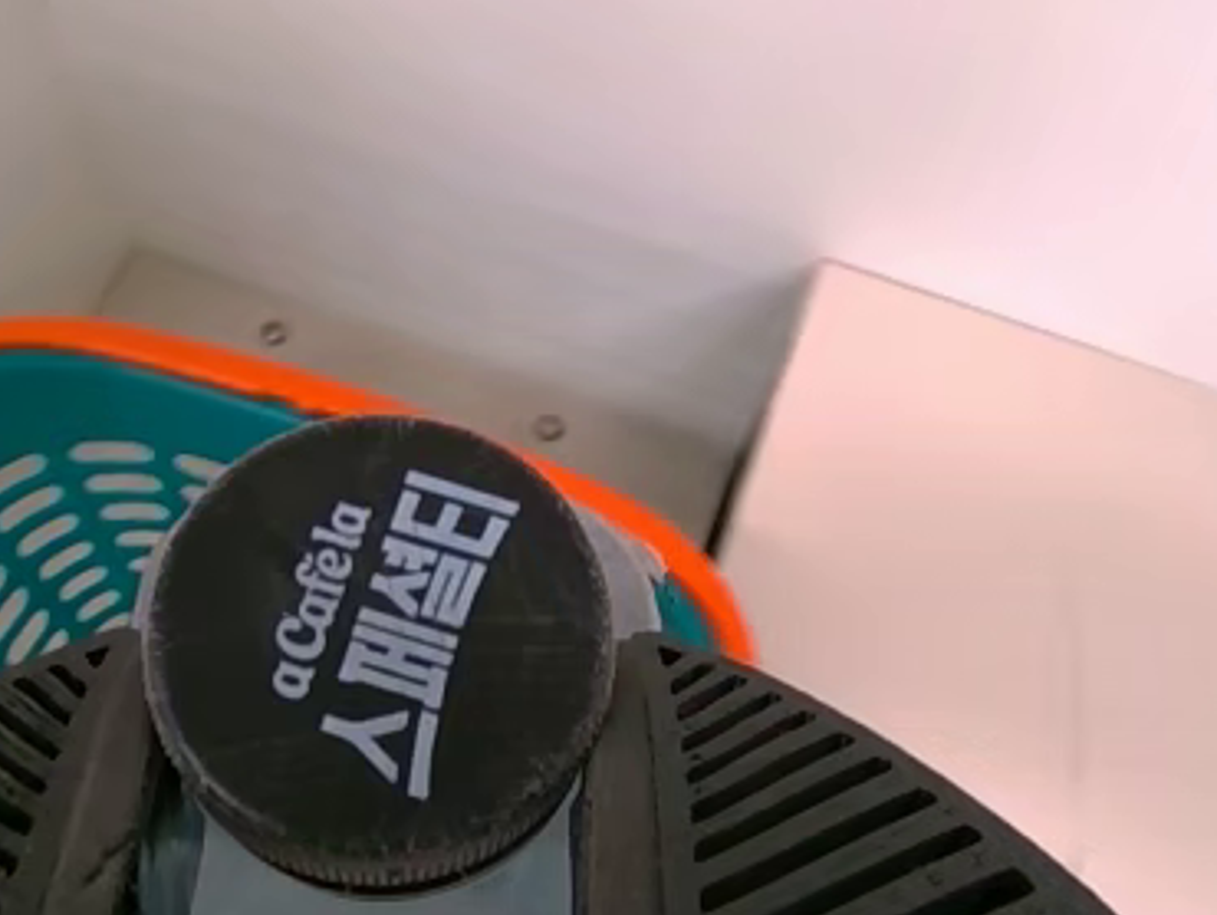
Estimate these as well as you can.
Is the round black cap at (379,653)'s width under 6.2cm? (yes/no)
Yes
